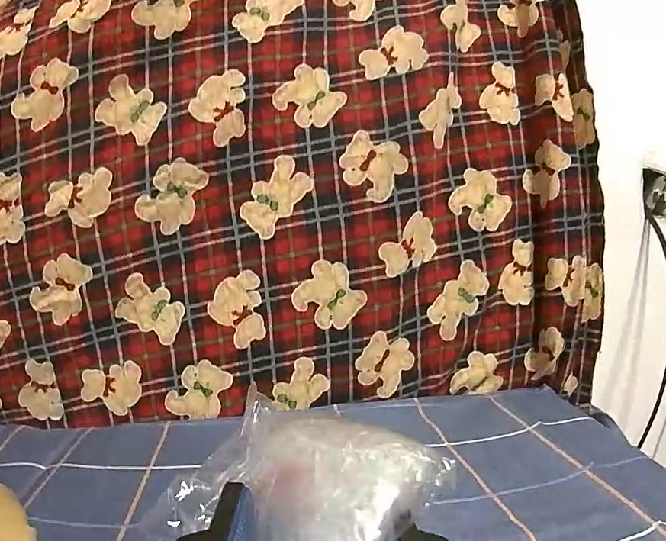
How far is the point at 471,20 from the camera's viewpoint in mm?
497

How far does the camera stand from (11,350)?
420 millimetres

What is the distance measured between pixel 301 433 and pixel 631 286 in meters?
0.62

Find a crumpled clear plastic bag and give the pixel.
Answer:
[330,514]

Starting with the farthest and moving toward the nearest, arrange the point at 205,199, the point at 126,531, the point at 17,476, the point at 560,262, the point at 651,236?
the point at 651,236 > the point at 560,262 > the point at 205,199 > the point at 17,476 > the point at 126,531

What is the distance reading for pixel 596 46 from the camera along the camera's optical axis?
54.2 centimetres

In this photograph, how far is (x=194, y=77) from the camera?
441mm

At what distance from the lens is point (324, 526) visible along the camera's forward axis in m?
0.09

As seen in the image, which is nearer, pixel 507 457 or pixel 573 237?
pixel 507 457

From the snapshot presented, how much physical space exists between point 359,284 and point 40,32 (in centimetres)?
45.1

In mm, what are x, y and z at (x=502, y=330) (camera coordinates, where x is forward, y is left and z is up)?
(526, -200, -65)

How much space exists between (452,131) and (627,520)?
0.42 metres

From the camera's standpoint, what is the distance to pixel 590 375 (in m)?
0.52

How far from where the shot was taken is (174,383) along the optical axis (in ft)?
1.54

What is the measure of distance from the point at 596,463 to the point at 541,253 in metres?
0.26

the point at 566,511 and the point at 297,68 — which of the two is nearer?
the point at 566,511

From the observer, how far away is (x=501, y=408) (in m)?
0.47

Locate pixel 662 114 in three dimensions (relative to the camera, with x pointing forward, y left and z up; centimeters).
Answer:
(56.5, -49.8, 27.1)
